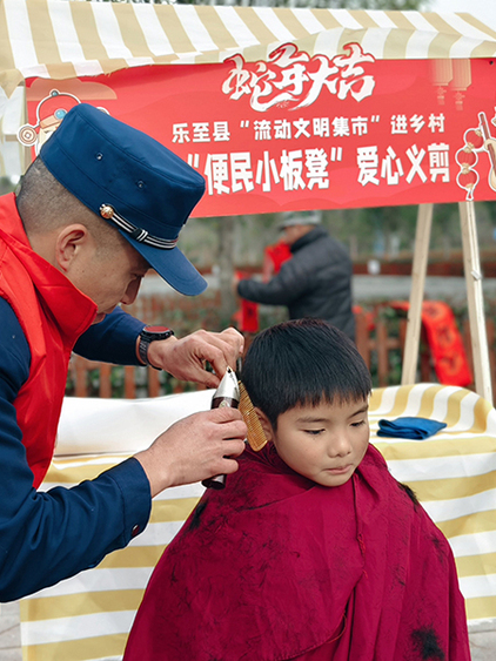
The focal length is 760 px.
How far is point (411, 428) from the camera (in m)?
2.635
